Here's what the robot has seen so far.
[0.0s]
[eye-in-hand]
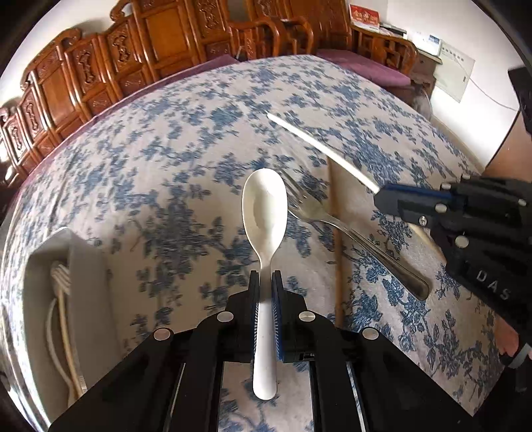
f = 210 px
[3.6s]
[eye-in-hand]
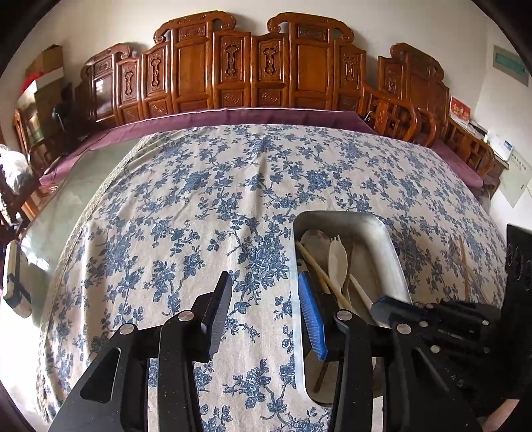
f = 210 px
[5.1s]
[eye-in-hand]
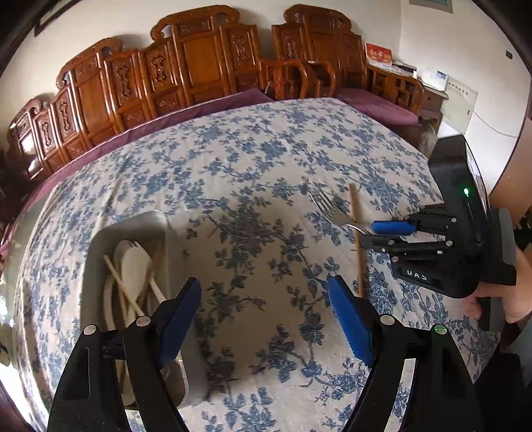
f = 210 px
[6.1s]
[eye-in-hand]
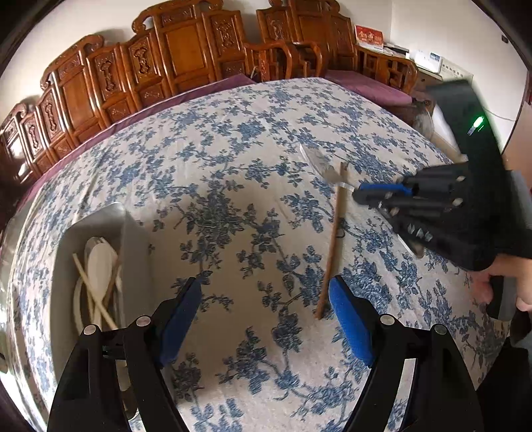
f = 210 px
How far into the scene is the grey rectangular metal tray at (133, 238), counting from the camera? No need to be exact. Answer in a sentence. The distance from the camera to the grey rectangular metal tray at (133, 238) is 17 cm.
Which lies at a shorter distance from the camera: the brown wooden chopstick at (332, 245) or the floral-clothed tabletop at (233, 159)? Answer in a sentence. Looking at the brown wooden chopstick at (332, 245) and the floral-clothed tabletop at (233, 159), what sits nearer the lens is the brown wooden chopstick.
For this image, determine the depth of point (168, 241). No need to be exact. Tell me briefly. Point (168, 241) has a depth from the camera of 21 cm.
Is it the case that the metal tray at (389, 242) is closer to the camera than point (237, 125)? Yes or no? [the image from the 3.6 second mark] Yes
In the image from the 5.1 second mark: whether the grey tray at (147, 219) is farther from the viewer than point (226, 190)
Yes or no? No
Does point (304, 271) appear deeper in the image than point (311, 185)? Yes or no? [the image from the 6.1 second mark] No
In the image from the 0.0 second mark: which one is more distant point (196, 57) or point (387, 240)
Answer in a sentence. Between point (196, 57) and point (387, 240), the more distant from the lens is point (196, 57).
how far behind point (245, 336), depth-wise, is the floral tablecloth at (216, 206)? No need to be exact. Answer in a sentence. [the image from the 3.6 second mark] The extra depth of the floral tablecloth at (216, 206) over point (245, 336) is 13 cm.
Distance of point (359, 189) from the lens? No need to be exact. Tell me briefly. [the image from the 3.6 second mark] The distance from the camera to point (359, 189) is 36 cm.
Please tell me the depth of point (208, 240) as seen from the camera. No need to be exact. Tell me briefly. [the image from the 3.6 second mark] Looking through the camera, point (208, 240) is about 28 cm away.
